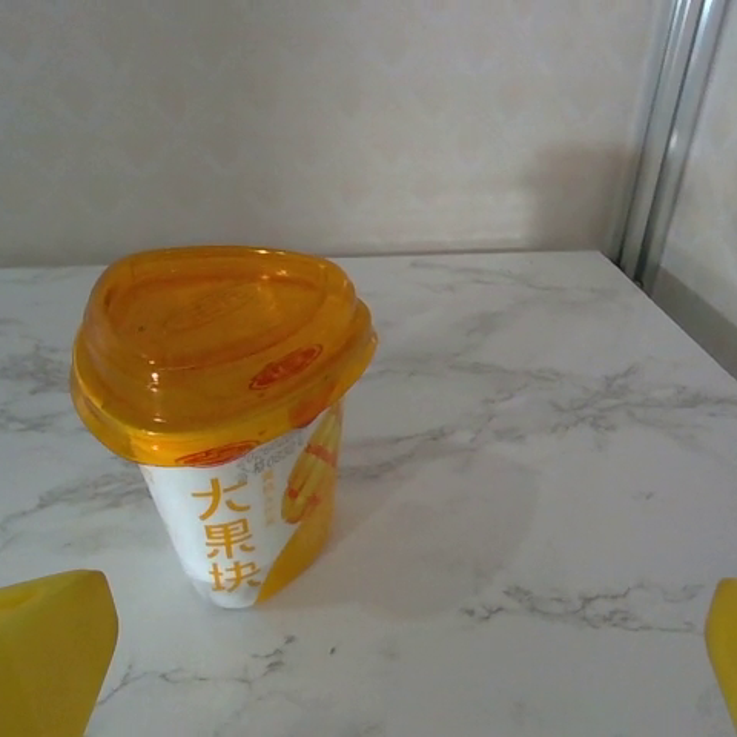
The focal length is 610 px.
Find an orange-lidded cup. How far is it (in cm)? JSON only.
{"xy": [218, 353], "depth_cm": 17.6}
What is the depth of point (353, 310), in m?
0.201
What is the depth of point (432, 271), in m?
0.488
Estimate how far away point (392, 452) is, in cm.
30.3
